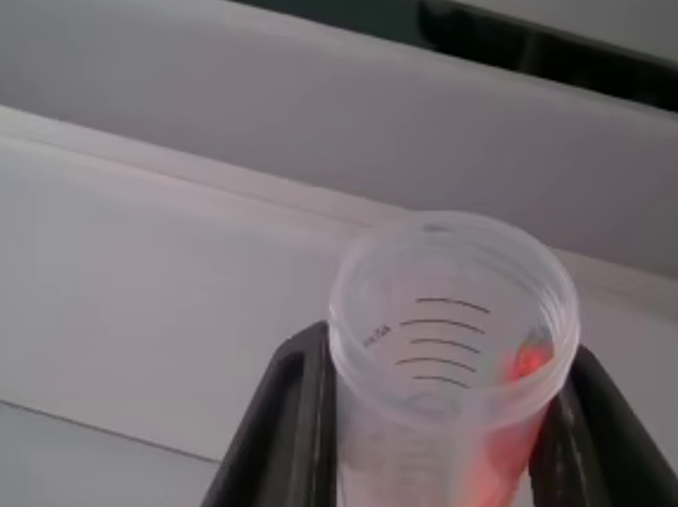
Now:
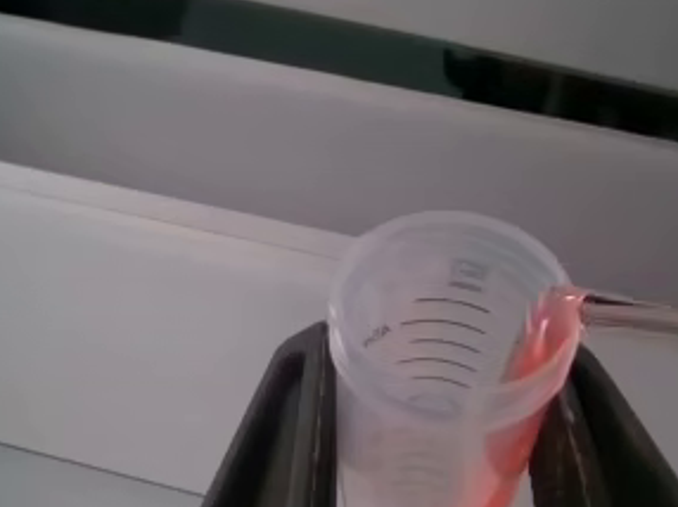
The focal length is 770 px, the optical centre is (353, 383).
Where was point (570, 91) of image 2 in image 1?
[544, 49]
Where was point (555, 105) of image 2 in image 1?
[529, 62]
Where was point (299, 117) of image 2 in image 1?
[269, 61]
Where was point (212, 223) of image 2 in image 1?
[177, 166]
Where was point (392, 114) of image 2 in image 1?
[364, 63]
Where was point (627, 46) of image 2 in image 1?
[602, 6]
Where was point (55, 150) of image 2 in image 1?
[14, 85]
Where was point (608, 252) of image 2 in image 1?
[574, 212]
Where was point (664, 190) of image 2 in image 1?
[633, 152]
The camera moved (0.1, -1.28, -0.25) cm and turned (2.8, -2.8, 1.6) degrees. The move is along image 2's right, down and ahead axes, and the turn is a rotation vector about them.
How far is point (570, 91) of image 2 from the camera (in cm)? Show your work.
In image 1: (544, 49)
Lens distortion: small
Without the rotation = (544, 49) rotated by (-2.8, 2.8, -1.6) degrees = (571, 83)
Shift in y = 83 - 91 = -8 px, too small to triangulate
Estimated depth ≈ 136.9 cm
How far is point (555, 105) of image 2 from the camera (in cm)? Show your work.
In image 1: (529, 62)
Lens distortion: small
Without the rotation = (529, 62) rotated by (-2.8, 2.8, -1.6) degrees = (557, 97)
Shift in y = 97 - 105 = -8 px, too small to triangulate
Estimated depth ≈ 138.2 cm
